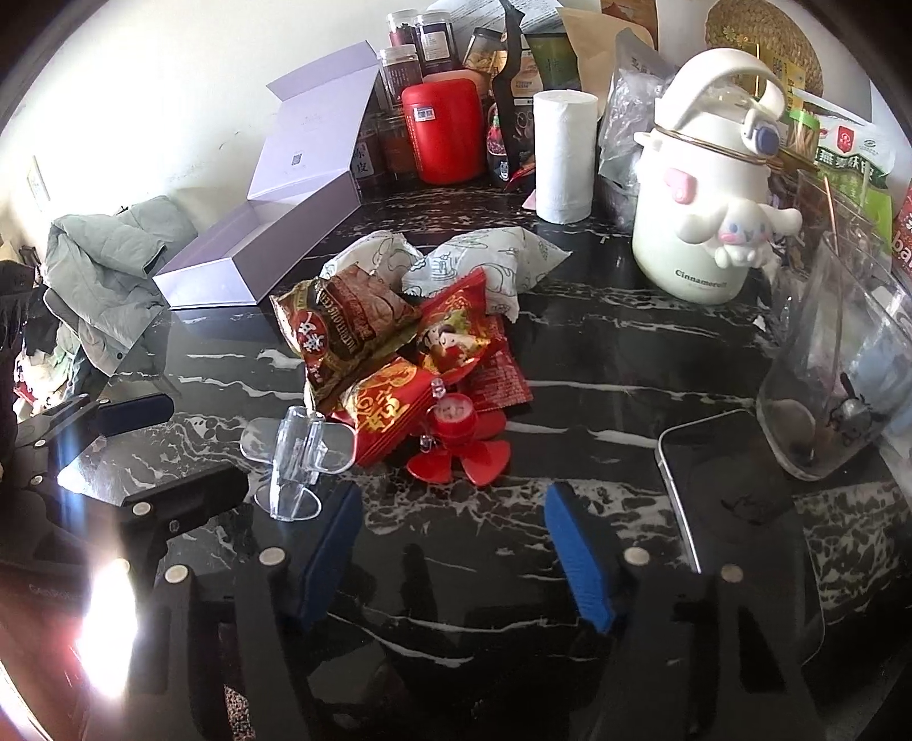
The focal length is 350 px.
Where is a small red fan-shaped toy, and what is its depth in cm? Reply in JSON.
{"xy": [457, 431], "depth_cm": 15.2}
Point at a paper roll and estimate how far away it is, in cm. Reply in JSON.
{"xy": [565, 114], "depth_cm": 20.5}
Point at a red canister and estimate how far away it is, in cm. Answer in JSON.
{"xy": [444, 119], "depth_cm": 34.7}
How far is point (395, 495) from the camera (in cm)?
16.4
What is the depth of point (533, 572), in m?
0.131
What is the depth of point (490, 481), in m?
0.154
